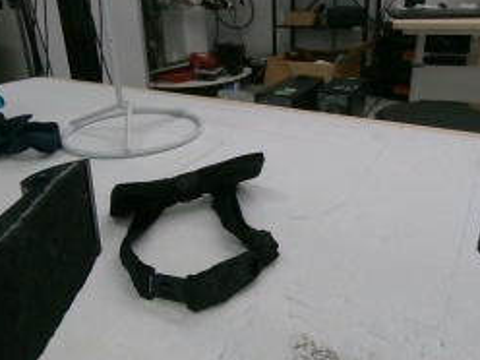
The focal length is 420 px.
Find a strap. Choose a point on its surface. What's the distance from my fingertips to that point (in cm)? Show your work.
Where the fingertips would meet: pixel (277, 184), depth: about 11.2 cm
Strap: pixel (202, 291), depth: about 18.5 cm
Forward = object depth - fingertip depth = 18.5 - 11.2 = 7.3 cm
Right of the fingertips: about -2.7 cm
Down from the fingertips: about 5.1 cm
Total distance = sqrt(forward^2 + right^2 + down^2) = sqrt(7.3^2 + (-2.7)^2 + 5.1^2) = 9.3 cm
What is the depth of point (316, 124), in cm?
41.9
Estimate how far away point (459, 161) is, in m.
0.32
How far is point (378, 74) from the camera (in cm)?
282.2
